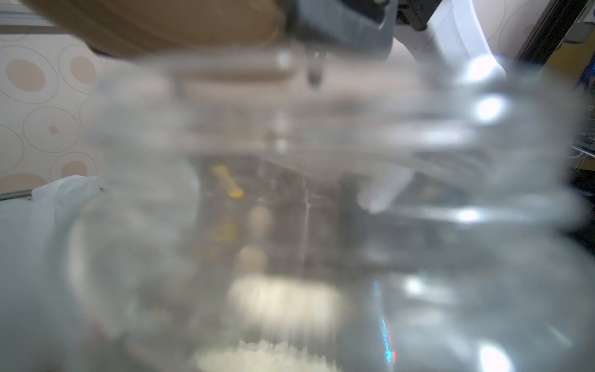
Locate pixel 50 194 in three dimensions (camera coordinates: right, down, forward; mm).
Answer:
(-308, 10, 260)

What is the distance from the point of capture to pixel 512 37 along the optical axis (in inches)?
19.24

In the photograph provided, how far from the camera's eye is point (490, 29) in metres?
0.489

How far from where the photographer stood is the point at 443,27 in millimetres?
220

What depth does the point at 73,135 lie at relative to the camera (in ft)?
1.802

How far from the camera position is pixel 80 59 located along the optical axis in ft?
1.714

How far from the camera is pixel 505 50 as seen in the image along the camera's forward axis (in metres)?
0.504

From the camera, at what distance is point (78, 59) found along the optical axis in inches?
20.48

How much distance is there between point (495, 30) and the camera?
489 mm

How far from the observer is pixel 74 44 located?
0.506 meters
